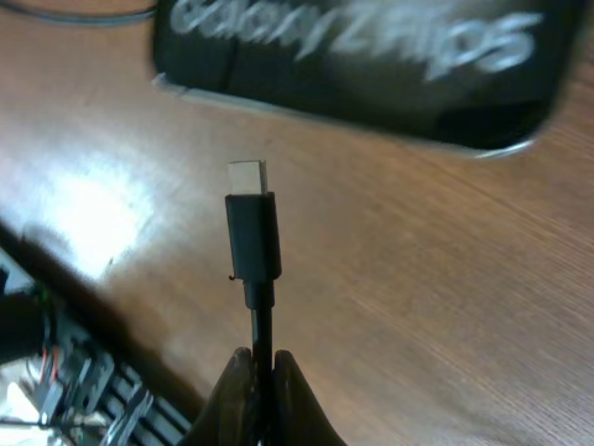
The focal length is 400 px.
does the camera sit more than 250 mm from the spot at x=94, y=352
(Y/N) Y
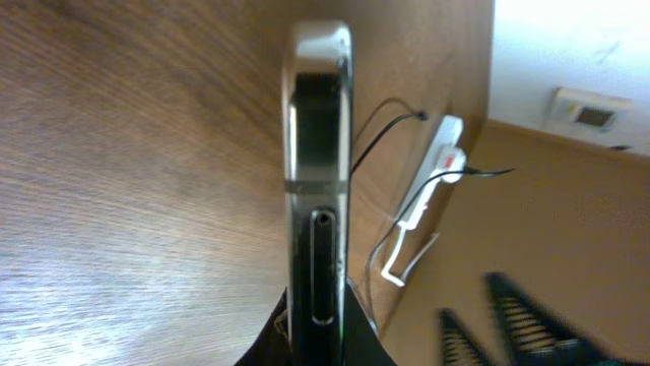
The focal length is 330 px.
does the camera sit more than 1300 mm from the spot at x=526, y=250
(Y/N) N
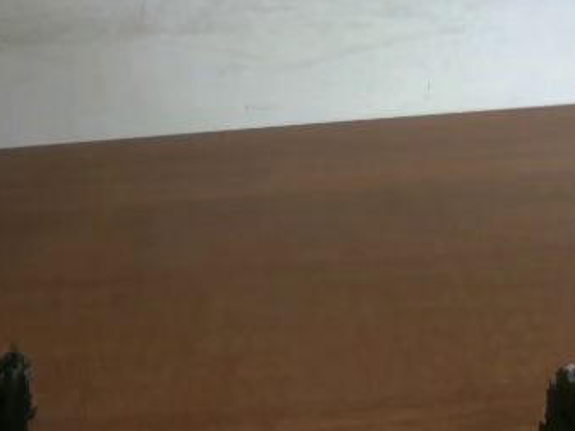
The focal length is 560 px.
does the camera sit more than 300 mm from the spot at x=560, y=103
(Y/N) Y
